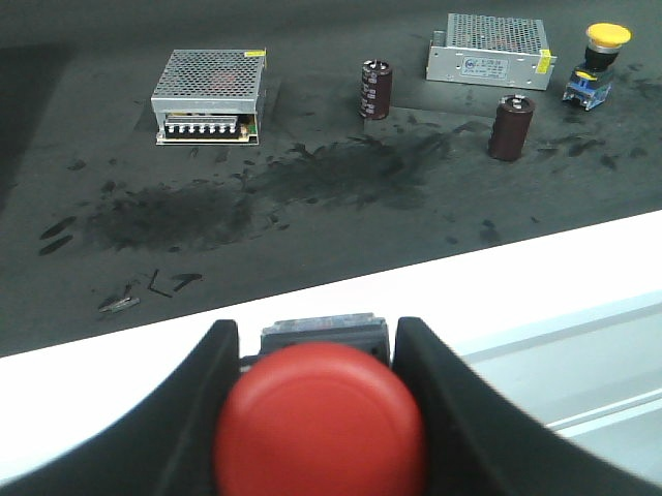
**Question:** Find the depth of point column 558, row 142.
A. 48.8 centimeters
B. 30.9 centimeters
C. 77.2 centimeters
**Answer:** A

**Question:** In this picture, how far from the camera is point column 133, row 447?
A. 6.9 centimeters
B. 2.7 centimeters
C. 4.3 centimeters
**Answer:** A

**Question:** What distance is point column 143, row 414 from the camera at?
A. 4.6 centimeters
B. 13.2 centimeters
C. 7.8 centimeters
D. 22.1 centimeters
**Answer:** C

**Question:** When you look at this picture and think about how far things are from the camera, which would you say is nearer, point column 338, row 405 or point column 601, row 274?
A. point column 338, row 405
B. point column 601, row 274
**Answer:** A

